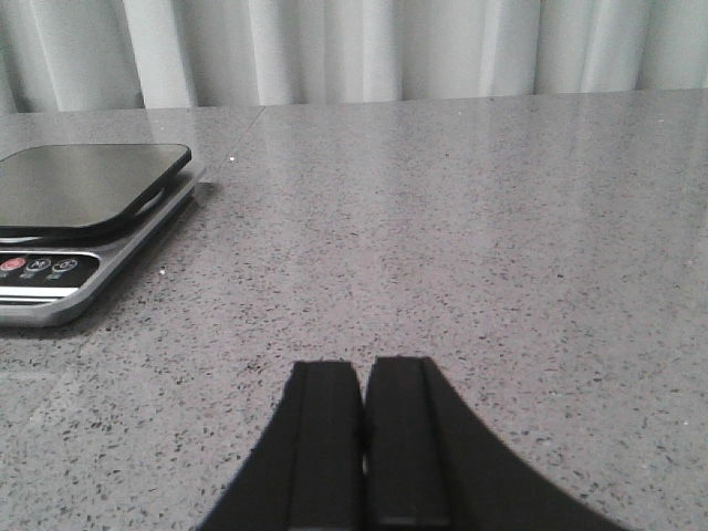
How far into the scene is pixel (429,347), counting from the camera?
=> 9.9 in.
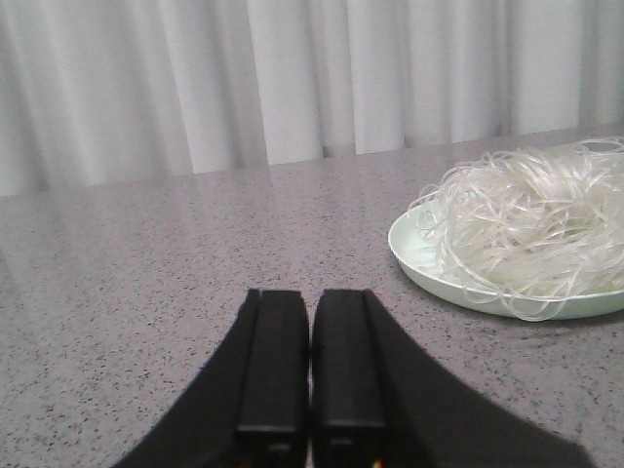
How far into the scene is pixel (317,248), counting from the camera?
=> 16.0 in.
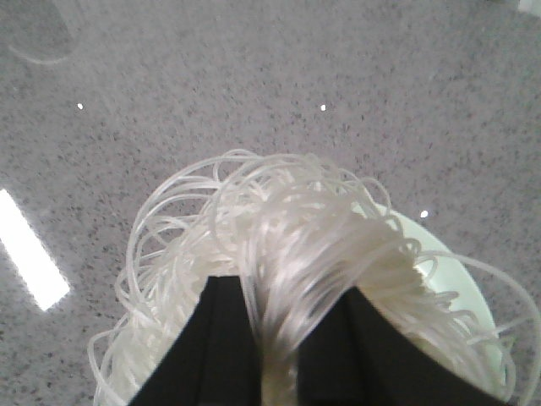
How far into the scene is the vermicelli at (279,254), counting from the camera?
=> 4.1 in.
